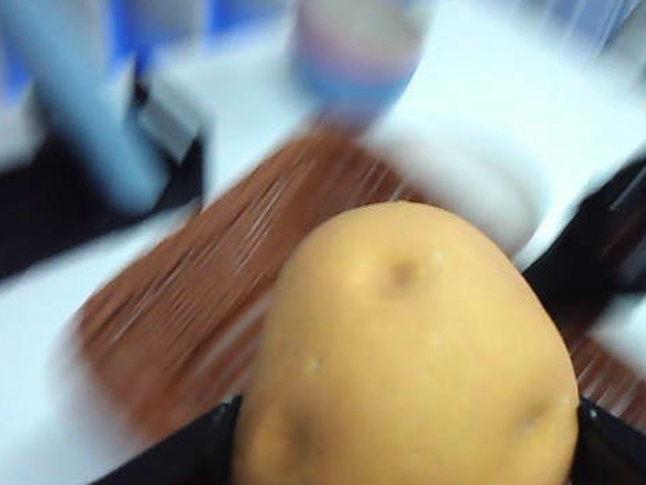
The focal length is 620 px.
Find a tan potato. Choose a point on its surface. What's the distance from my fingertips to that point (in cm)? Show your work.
Where the fingertips would meet: pixel (402, 416), depth ≈ 13.3 cm
Tan potato: pixel (407, 430), depth ≈ 9.1 cm
Forward = object depth − fingertip depth = 9.1 − 13.3 = -4.2 cm
Right of the fingertips ≈ 0.1 cm
Down from the fingertips ≈ -0.6 cm
Straight-line distance = √(forward² + right² + down²) = √((-4.2)² + 0.1² + (-0.6)²) = 4.2 cm
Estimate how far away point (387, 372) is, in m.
0.09
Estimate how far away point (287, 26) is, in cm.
83.1
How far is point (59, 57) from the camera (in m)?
0.41
